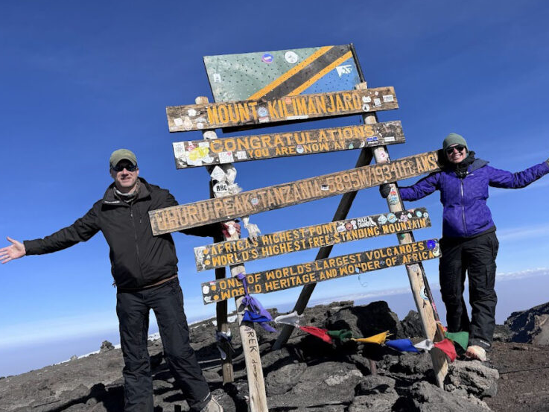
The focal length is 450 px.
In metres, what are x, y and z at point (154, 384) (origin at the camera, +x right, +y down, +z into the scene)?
(-1.75, 2.62, 6.84)

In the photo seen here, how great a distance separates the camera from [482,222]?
614 cm

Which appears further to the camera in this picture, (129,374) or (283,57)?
(283,57)

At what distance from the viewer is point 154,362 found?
8.73 meters

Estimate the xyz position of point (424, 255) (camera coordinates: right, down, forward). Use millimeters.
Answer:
(2058, 681, 6107)

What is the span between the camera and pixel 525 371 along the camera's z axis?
252 inches

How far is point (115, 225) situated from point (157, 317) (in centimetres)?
117

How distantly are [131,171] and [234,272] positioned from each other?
1722 millimetres

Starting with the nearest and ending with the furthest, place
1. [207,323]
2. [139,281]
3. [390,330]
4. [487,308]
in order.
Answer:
1. [139,281]
2. [487,308]
3. [390,330]
4. [207,323]

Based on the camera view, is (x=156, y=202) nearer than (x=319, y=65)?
Yes

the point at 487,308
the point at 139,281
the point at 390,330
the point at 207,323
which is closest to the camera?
the point at 139,281

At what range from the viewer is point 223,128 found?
5987 mm

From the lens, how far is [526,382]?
598cm

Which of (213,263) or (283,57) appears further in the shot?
(283,57)

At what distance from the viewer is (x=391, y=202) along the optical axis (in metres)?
6.23

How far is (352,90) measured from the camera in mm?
6551

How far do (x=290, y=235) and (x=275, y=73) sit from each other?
7.85 ft

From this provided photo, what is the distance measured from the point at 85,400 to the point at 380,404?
4.41 meters

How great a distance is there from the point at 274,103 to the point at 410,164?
82.7 inches

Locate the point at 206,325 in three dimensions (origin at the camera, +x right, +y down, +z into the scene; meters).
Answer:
(-1.91, 3.38, 13.12)

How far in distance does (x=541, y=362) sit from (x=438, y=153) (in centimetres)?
366

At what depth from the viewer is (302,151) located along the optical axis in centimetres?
606

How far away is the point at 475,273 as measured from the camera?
6202 millimetres
